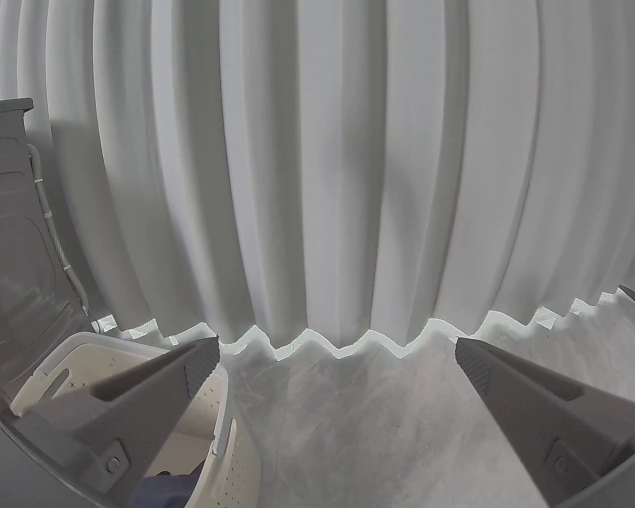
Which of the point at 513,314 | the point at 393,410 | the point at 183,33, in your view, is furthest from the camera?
the point at 513,314

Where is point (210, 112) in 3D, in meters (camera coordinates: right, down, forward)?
(-0.256, -0.322, 0.517)

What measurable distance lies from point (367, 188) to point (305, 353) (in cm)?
55.6

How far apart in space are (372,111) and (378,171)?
0.471ft

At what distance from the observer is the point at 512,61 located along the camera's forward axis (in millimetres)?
381

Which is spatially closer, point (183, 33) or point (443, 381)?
point (183, 33)

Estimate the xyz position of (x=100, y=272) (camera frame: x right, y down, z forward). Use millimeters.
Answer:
(-722, 86, 709)

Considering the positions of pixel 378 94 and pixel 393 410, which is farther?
pixel 393 410

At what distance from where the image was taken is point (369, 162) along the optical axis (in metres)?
0.540

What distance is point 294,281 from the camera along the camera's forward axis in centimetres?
72.5

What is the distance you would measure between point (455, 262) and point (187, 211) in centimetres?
74.9

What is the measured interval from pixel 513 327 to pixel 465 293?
30.0 cm

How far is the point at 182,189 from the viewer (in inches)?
22.03

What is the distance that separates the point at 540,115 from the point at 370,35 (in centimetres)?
50.5

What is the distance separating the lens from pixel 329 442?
0.560m

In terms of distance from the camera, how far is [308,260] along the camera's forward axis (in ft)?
2.334

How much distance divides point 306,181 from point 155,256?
0.510 meters

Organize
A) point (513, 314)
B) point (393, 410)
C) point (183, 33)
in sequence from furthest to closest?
point (513, 314) → point (393, 410) → point (183, 33)

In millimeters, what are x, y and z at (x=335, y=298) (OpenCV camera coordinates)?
(48, 121, 700)

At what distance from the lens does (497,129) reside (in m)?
0.482

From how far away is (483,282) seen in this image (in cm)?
67.1

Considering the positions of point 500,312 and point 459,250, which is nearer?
point 459,250

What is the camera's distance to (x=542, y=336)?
718mm
